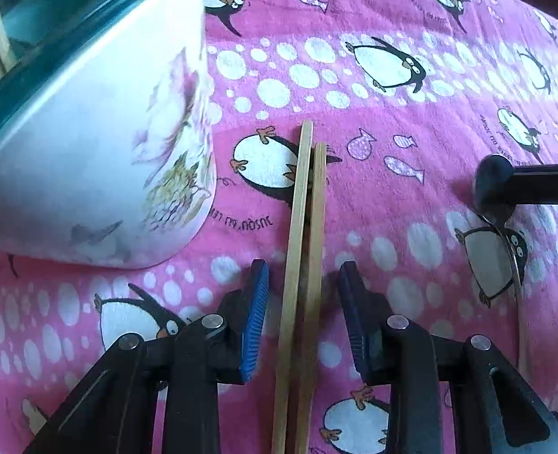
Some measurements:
The range from the camera to the metal spoon at pixel (517, 276) is 118 mm.
Of the pink penguin cloth at pixel (421, 124) and the surface at (306, 429), the camera is farther from the pink penguin cloth at pixel (421, 124).
The z-distance from the camera to the white cup at pixel (123, 142) is 49 mm.
The distance from the camera to the surface at (241, 171) is 141 mm.
Relative to the camera, the surface at (413, 160) sits at a depth of 141 mm.
The depth of the surface at (188, 78) is 61 mm.
Looking through the camera, the surface at (255, 325) is about 90 mm away.
